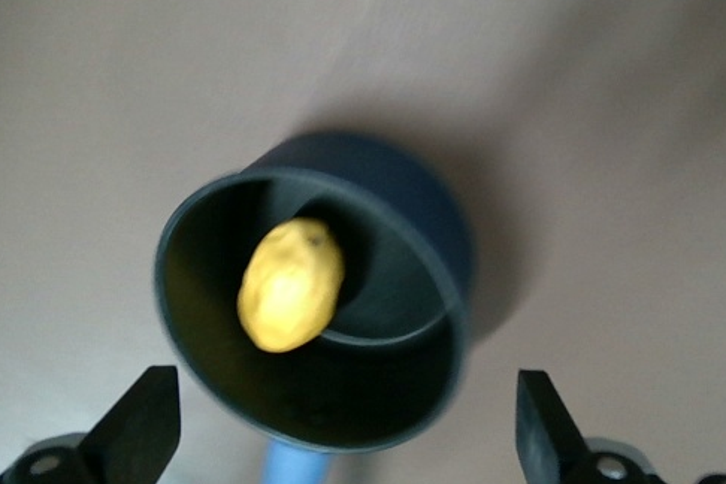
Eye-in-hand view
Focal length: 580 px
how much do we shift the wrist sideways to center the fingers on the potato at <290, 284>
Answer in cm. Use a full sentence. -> Measured sideways from the fingers, the position of the potato at <290, 284> is 4.4 centimeters to the left.
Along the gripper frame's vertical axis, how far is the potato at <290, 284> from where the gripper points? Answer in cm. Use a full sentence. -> The TCP, moving up or down in the end effector's frame to center on the potato at <290, 284>, needs to go 2.2 centimeters down.
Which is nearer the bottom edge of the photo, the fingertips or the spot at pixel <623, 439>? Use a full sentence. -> The spot at pixel <623, 439> is nearer the bottom of the photo than the fingertips.
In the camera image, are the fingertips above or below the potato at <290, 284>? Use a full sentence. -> In the camera image, the fingertips are below the potato at <290, 284>.
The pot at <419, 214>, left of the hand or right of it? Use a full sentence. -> Relative to the end effector, the pot at <419, 214> falls on the right.
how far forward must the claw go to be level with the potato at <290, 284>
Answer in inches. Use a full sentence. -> Counting only the direction the gripper points, the potato at <290, 284> is ahead of the jaw tips by 6.2 inches.
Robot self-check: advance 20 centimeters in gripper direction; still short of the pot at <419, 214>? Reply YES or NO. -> NO.
